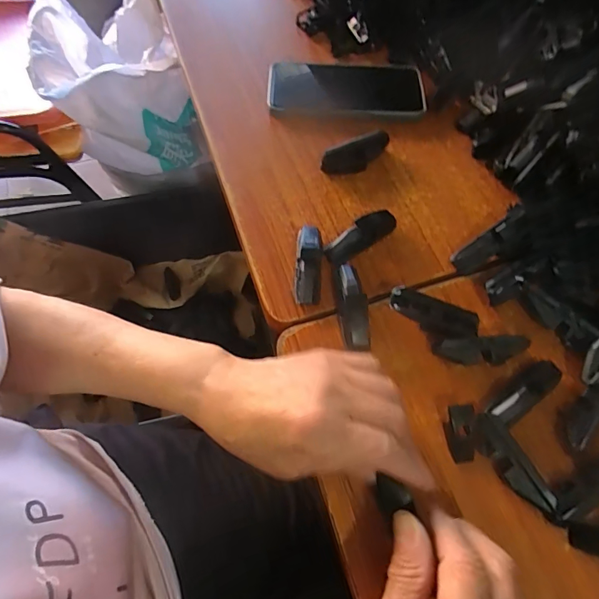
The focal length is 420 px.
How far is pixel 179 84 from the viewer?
67.1cm

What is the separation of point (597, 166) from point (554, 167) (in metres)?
0.032

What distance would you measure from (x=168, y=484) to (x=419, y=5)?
61.4 cm

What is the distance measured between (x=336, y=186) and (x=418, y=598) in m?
0.329

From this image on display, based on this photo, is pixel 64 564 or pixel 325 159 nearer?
pixel 64 564

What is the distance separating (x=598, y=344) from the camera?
0.320 m

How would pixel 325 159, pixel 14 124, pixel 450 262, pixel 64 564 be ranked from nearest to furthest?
pixel 64 564 < pixel 450 262 < pixel 325 159 < pixel 14 124

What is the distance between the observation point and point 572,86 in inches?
15.60

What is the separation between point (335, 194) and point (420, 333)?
15.8 cm

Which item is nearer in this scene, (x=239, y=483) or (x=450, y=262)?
(x=450, y=262)

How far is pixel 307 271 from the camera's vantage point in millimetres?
343

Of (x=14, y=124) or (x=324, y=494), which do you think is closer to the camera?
(x=324, y=494)

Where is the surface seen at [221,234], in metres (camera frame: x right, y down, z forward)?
(-0.179, -0.149, 0.964)

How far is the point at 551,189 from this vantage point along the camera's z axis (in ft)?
1.251

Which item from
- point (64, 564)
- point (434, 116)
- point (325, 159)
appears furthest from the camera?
point (434, 116)

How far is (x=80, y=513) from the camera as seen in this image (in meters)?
0.252

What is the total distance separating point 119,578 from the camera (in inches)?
9.93

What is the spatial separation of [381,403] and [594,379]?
178 mm

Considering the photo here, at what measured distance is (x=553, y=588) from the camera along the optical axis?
276 mm

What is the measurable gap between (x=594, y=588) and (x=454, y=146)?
15.30 inches

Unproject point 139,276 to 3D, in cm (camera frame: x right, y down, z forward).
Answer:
(-35.5, -5.2, 93.8)

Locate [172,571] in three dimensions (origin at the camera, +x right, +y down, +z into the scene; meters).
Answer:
(-0.102, 0.218, 0.337)

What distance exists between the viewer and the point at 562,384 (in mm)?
331
